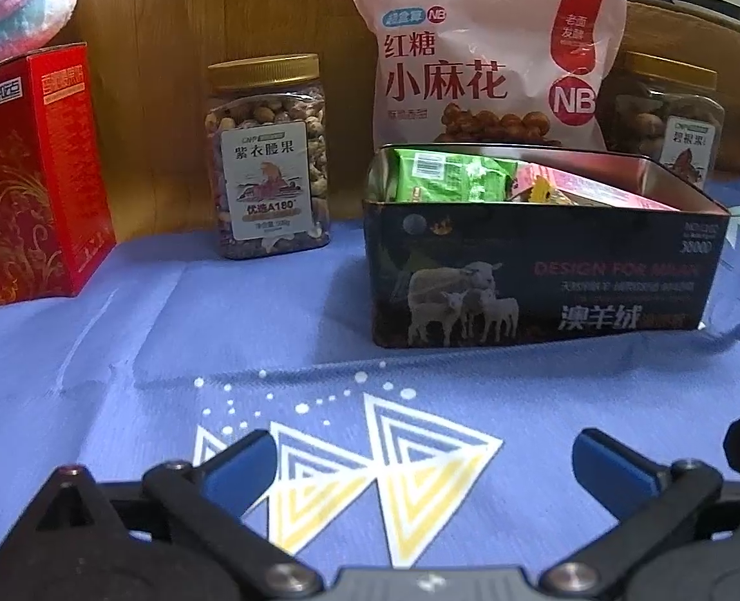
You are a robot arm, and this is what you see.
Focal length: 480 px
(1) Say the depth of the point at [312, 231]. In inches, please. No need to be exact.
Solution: Approx. 15 in
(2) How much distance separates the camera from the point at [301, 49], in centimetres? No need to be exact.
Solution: Approx. 38 cm
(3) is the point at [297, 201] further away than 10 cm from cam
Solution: Yes
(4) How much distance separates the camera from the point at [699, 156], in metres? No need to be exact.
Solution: Approx. 0.34 m
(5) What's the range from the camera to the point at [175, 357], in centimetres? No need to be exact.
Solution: Approx. 25 cm
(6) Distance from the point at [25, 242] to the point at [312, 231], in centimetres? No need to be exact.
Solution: Approx. 24 cm
